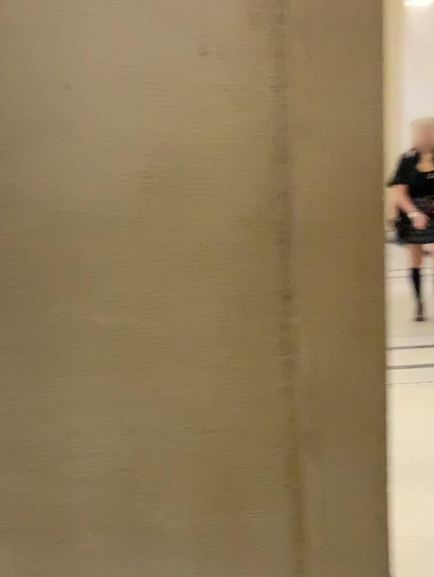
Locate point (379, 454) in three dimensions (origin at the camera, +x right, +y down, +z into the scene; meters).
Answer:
(0.29, 0.30, 1.65)

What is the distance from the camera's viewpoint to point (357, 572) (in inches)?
65.5

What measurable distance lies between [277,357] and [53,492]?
0.41 meters

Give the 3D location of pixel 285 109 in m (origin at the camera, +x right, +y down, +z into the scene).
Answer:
(0.11, -0.29, 1.52)

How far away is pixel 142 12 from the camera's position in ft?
4.26

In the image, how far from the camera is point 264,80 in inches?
52.1

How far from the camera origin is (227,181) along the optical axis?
134cm

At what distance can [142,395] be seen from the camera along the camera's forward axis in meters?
1.37

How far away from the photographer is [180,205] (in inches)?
52.6

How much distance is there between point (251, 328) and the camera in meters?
1.37

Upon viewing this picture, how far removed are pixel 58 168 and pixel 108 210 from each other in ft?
0.31

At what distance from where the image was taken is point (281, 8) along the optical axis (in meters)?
1.51

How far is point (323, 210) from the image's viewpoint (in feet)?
5.13

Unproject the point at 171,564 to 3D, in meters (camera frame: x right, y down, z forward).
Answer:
(-0.07, 0.44, 1.42)
